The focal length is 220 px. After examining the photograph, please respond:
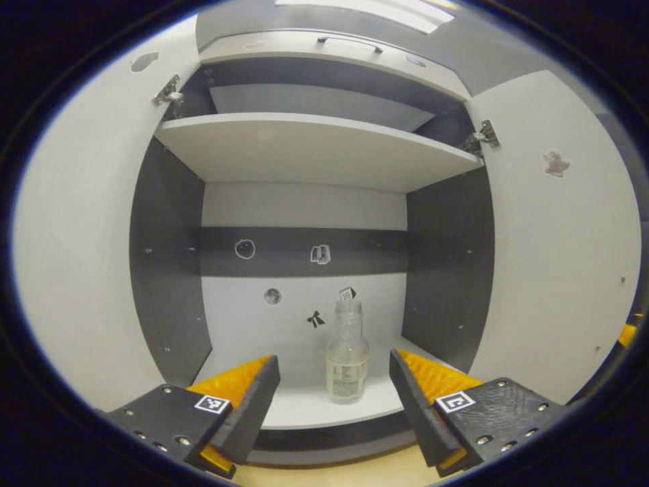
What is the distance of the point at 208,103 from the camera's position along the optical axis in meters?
0.297

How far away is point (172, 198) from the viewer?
0.935 feet

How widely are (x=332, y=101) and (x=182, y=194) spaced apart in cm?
36.4

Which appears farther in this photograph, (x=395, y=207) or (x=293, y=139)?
(x=395, y=207)

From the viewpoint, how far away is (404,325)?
536 millimetres

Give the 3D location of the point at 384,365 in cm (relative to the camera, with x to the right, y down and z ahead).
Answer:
(13.0, 30.7, 39.5)

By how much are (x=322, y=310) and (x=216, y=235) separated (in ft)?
1.047

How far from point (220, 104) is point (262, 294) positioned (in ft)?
1.652

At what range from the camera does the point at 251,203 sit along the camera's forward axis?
1.559 ft

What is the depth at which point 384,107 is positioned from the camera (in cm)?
37.0

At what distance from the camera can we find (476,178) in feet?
1.001

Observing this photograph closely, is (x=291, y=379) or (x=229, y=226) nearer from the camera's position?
(x=291, y=379)

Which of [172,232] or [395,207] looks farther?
[395,207]

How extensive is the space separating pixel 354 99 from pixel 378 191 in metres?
0.276

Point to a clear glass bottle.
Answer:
(347, 362)

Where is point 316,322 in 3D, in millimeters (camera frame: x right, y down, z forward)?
(-22, 216, 490)

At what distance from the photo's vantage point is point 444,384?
0.086 metres

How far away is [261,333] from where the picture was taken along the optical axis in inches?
18.25
